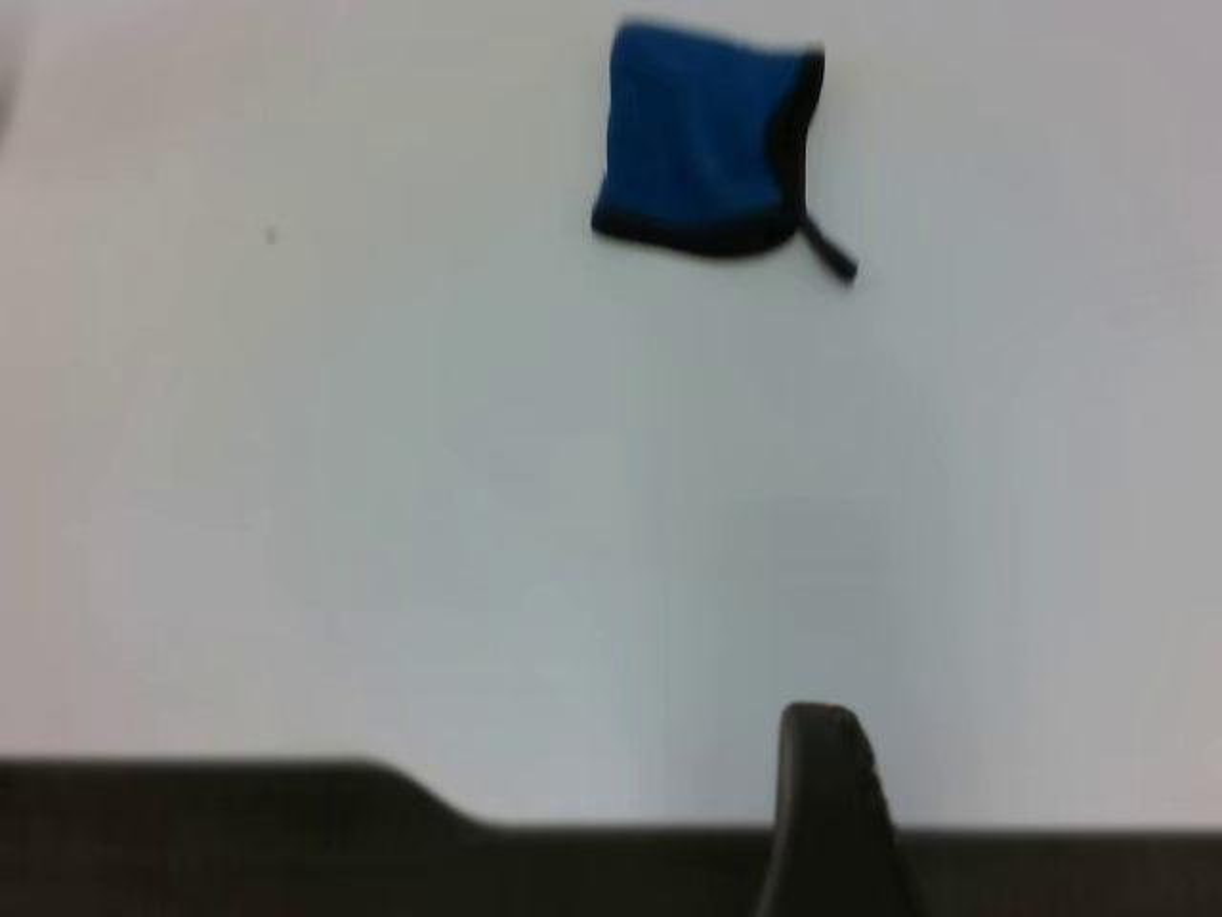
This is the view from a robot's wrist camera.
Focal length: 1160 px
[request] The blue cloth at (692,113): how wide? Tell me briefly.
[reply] 7.7cm, roughly.
